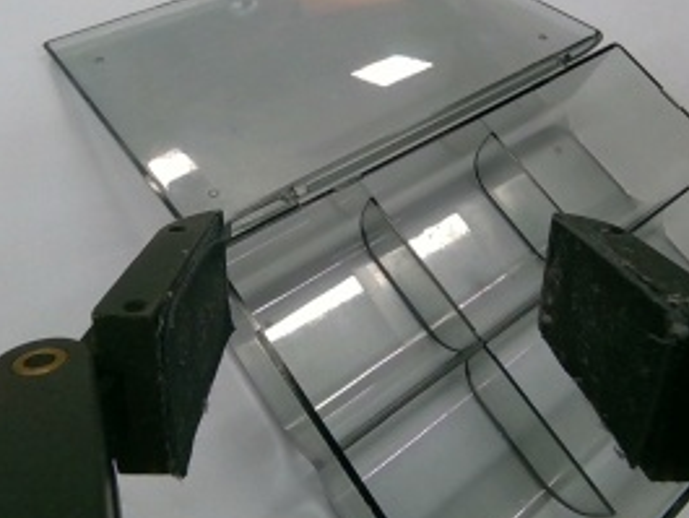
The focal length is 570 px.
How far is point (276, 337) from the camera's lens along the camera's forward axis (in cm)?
18.6

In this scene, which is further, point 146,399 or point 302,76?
point 302,76

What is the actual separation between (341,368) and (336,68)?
0.132 m

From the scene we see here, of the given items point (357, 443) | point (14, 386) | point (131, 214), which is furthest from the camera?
point (131, 214)

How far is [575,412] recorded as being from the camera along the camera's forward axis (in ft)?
0.649

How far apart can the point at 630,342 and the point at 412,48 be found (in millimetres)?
205

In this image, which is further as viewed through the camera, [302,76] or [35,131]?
[302,76]

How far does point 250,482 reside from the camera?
16.7cm

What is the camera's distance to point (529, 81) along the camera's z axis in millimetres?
202

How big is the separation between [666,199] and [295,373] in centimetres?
16.2

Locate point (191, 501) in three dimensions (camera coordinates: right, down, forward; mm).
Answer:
(-44, 70, 162)

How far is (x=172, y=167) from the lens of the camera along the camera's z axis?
20.7cm

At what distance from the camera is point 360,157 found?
17.2 cm

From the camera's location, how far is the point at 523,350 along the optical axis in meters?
0.204

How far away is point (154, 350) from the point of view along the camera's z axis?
70 millimetres

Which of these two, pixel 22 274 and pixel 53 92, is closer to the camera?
pixel 22 274

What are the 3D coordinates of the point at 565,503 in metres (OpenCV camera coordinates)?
(0.069, 0.076, 0.178)

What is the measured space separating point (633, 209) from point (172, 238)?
0.216m

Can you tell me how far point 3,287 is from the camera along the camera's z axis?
17.8 centimetres

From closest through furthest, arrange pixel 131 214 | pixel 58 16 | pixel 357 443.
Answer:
pixel 357 443 → pixel 131 214 → pixel 58 16

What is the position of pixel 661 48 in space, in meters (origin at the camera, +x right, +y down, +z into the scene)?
(0.167, -0.111, 0.298)

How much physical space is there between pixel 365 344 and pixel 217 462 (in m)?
0.059
